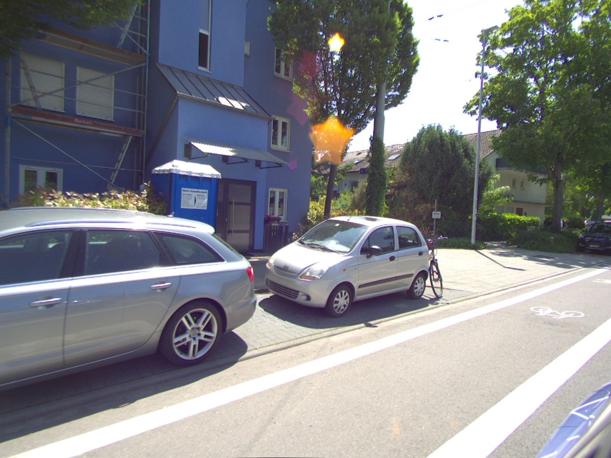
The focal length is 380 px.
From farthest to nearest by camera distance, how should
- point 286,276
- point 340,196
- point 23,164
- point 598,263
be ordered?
point 340,196 > point 598,263 > point 23,164 > point 286,276

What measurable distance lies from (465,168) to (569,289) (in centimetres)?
1226

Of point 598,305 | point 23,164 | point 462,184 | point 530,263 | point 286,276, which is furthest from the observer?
point 462,184

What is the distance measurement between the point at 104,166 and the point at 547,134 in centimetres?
2118

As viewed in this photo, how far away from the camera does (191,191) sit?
7.78m

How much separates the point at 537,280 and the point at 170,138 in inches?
422

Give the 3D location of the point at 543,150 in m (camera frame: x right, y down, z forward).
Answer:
(13.15, -4.18, 22.05)

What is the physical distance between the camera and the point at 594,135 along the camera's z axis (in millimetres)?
22357

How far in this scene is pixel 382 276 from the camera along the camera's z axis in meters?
6.63

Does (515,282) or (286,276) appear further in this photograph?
(515,282)

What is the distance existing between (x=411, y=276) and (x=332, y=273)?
2131 millimetres

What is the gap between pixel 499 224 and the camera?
26.0 meters

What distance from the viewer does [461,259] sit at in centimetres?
1425

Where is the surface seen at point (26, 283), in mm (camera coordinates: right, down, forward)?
(-2187, 412, 2826)

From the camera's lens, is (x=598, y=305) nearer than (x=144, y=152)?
Yes

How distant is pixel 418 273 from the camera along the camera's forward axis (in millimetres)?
7571

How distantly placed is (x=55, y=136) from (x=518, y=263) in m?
15.4

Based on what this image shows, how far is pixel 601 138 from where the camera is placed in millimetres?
22534

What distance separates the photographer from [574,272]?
42.2ft

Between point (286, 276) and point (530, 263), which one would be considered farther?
point (530, 263)

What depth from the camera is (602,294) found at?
8.77 metres

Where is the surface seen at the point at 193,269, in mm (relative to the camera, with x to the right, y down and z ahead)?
(-1176, 407, 3887)

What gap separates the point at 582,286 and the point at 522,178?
32821 mm
